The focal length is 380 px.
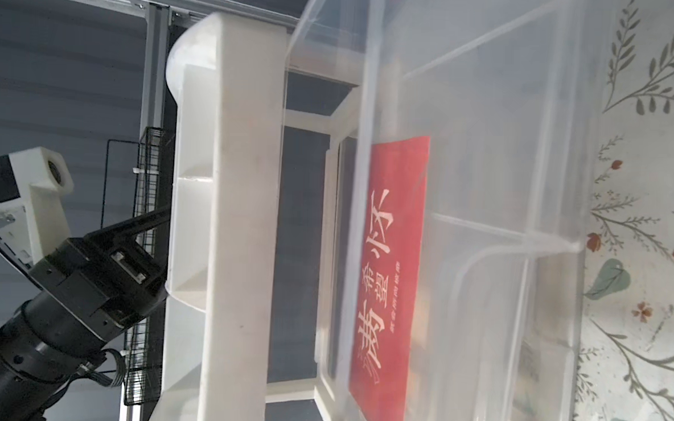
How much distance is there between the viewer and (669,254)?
7.00 inches

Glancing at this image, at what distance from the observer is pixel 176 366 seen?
1.033ft

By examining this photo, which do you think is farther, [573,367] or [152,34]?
[152,34]

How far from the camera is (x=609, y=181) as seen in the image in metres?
0.217

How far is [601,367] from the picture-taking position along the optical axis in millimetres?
209

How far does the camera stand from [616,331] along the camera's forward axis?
0.203m

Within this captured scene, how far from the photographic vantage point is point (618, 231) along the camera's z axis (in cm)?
20.7

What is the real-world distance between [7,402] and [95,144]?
1.642ft

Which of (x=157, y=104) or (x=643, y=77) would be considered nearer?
(x=643, y=77)

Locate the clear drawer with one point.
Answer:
(486, 76)

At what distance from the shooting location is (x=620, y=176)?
21.0 cm

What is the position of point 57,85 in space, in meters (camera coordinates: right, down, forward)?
(-0.433, -0.182, 0.696)

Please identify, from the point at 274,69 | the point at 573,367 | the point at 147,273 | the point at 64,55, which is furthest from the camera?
the point at 64,55

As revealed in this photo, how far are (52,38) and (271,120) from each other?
687mm

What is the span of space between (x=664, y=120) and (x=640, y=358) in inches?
4.89

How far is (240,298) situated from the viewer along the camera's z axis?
18.5cm

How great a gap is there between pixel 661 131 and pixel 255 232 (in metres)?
0.221

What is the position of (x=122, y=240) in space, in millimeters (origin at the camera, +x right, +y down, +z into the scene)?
(-155, 22, 310)
